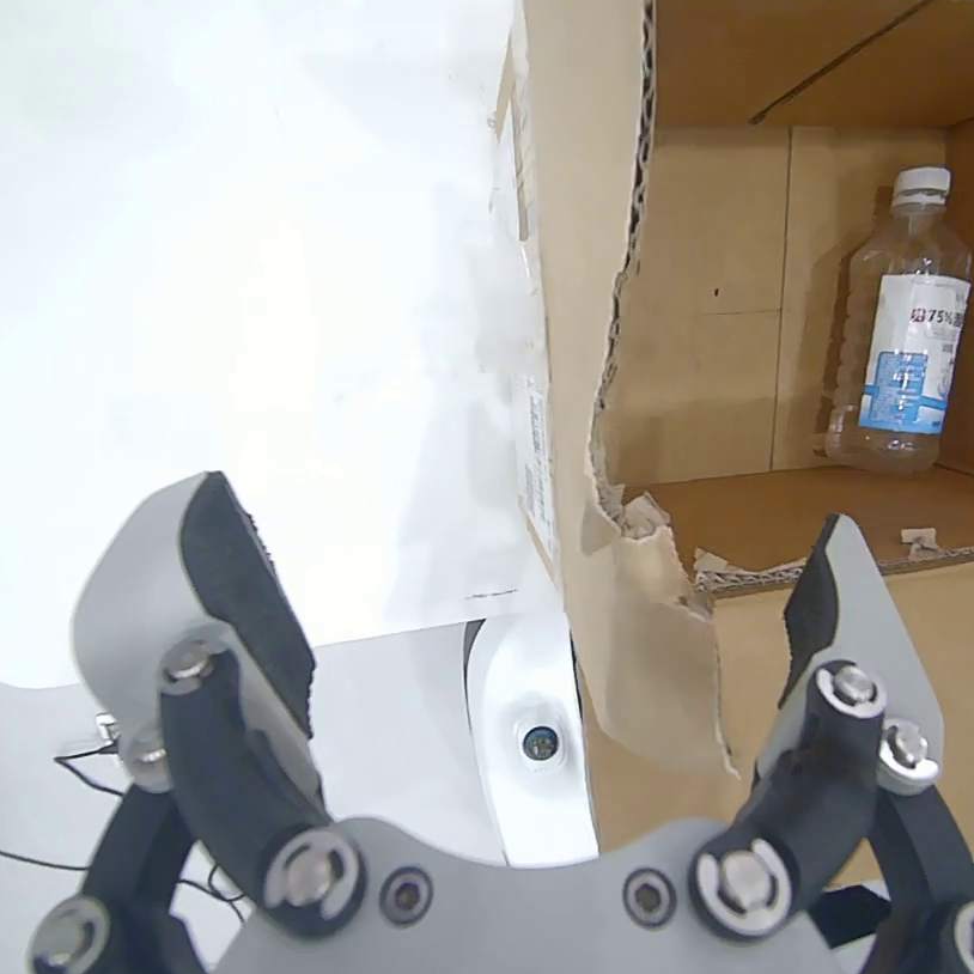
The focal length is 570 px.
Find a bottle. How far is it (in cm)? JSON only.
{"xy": [907, 297], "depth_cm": 32.3}
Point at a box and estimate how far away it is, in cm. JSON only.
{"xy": [737, 47], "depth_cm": 23.7}
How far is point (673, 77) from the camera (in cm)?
26.6
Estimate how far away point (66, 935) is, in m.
0.06
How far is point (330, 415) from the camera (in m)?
0.36
